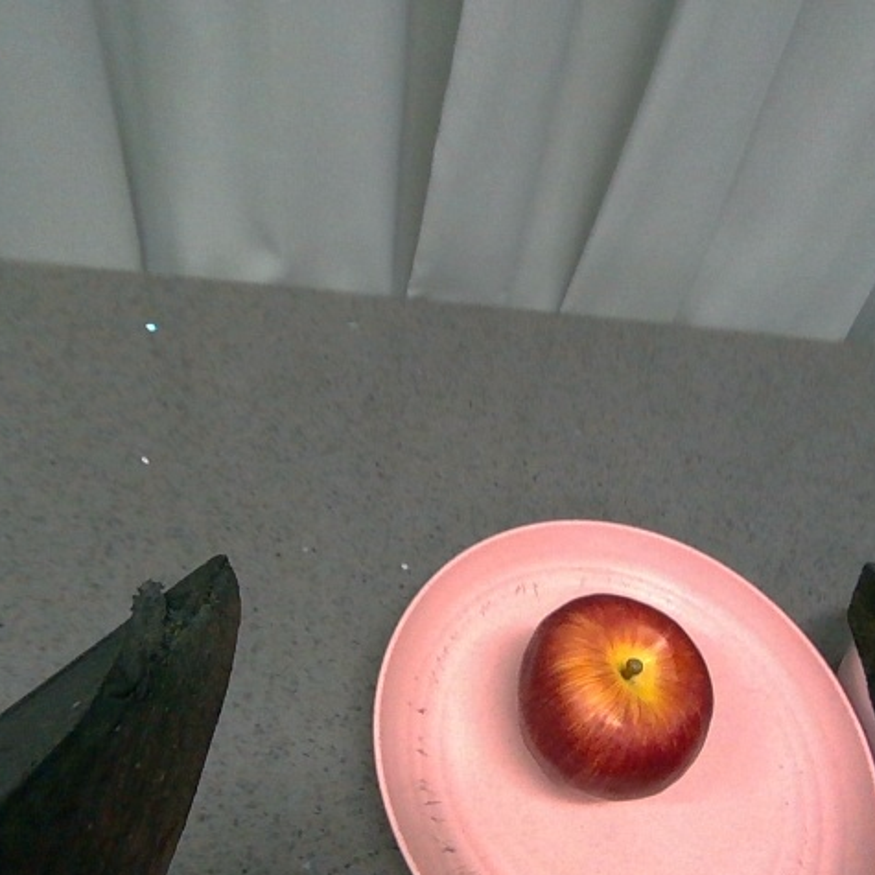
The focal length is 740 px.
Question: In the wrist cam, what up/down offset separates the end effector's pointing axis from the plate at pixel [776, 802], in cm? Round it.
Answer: down 24 cm

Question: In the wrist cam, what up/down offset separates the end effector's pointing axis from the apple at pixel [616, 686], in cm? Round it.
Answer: down 15 cm

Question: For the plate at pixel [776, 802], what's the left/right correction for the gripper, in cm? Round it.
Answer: right 13 cm

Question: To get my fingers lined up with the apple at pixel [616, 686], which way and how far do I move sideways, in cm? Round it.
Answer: right 5 cm

